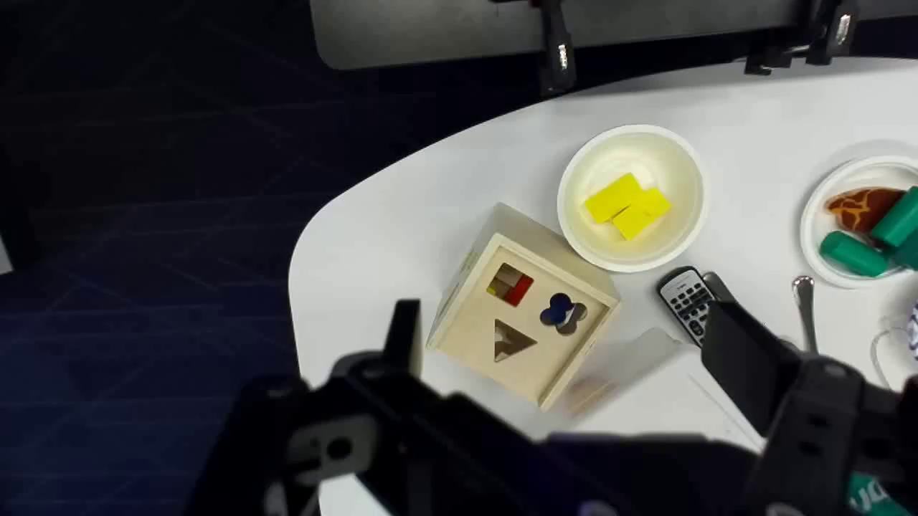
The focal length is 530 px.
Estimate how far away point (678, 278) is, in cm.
57.3
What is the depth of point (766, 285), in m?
0.59
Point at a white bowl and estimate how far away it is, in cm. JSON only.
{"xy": [680, 236], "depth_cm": 53.4}
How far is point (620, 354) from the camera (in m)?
0.62
